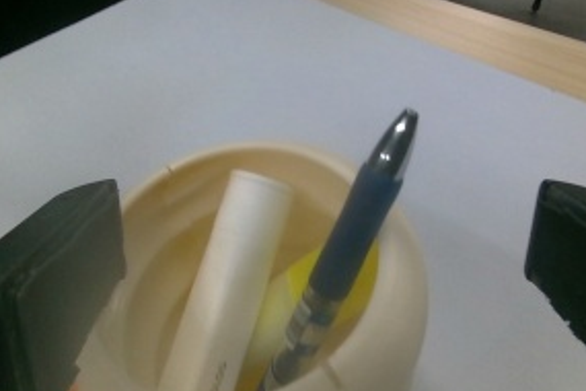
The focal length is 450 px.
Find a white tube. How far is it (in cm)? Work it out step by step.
Position in the image: (221, 311)
Edges: (196, 279), (260, 301)
Size in the image = sqrt((260 - 196)**2 + (301 - 279)**2) = 68 px
Real size ~ 2.3 cm
Distance = focal length * real size / size in the image = 450 * 2.3 / 68 = 15.2 cm
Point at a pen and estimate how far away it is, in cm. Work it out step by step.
Position in the image: (375, 186)
Edges: (326, 247), (361, 264)
Size in the image = sqrt((361 - 326)**2 + (264 - 247)**2) = 39 px
Real size ~ 1.0 cm
Distance = focal length * real size / size in the image = 450 * 1.0 / 39 = 11.5 cm
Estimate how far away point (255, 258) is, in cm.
14.9
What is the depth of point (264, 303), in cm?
15.4
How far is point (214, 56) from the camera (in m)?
0.37
